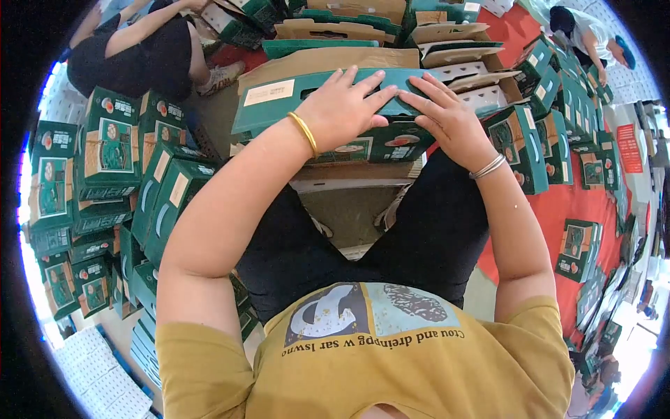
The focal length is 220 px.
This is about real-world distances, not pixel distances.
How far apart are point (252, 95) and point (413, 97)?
0.24 m

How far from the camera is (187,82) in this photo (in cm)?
57.7

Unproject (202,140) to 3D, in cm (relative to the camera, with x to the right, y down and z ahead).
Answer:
(-61.6, -30.1, 70.3)

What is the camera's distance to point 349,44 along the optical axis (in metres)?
0.42

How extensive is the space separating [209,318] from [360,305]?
16.5 centimetres

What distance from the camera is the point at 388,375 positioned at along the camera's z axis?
0.502 feet

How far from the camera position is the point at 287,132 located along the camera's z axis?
0.21 meters

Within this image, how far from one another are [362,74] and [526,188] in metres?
0.68

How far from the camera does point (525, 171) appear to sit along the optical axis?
567 mm

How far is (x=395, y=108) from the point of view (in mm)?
255

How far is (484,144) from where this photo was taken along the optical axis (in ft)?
0.78

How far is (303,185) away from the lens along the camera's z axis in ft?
1.63

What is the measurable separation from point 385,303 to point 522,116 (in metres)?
0.77

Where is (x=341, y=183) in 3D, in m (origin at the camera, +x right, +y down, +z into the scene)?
(-0.025, -0.071, 0.512)

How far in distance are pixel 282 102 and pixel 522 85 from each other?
996 mm

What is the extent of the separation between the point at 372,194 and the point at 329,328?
605 mm

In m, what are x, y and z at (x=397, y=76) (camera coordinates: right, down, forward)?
(0.076, -0.225, 0.298)

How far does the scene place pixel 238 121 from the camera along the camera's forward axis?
26.4cm
